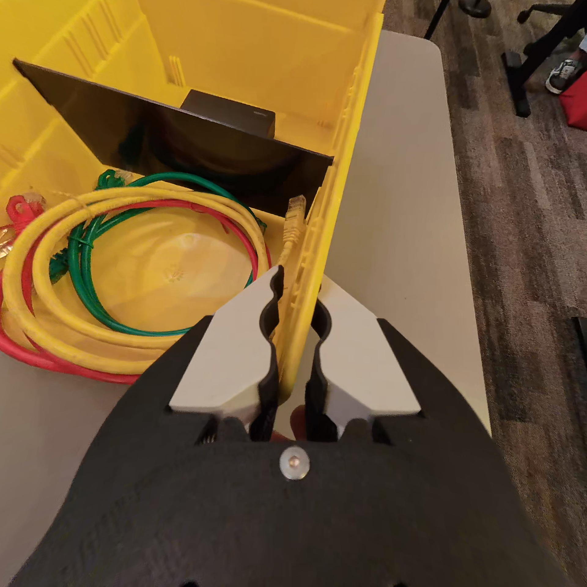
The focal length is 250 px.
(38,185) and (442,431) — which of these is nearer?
(442,431)

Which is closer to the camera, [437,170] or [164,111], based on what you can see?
[164,111]

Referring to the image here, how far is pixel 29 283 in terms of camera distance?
0.145m

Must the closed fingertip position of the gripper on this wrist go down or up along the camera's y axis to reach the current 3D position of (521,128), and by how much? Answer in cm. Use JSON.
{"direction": "up", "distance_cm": 96.1}

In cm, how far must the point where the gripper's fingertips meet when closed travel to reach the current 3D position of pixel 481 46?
260.2

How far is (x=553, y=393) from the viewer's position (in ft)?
3.160

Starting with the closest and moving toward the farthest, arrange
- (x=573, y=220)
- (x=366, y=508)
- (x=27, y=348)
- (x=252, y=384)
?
(x=366, y=508)
(x=252, y=384)
(x=27, y=348)
(x=573, y=220)

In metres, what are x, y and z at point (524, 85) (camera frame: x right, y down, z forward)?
(1.504, -1.358, 1.605)

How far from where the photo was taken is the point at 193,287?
200 mm

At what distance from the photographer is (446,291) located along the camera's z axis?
0.225 metres

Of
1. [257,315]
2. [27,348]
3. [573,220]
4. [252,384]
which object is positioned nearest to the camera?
[252,384]

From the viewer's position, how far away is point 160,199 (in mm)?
192

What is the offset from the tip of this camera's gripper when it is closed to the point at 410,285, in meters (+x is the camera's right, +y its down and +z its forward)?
(0.105, 0.007, 0.071)

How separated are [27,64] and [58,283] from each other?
135 mm

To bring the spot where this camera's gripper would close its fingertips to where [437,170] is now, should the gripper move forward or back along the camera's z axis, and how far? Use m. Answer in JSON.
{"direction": "forward", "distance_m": 0.119}

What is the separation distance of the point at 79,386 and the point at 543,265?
165.9 centimetres

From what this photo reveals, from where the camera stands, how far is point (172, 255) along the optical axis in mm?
207

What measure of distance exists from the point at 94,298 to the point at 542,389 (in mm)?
1418

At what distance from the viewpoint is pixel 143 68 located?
227 mm

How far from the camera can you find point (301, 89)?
9.37 inches

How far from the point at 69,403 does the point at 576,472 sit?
1.474 meters

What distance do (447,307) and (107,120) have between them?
301 millimetres

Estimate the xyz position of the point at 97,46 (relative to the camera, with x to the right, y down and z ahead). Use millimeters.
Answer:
(-149, -188, 187)

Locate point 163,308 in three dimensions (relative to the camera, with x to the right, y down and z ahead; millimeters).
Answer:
(-101, 12, 191)

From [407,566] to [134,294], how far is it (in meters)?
0.214

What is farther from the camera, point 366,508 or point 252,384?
point 252,384

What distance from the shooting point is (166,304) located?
0.632ft
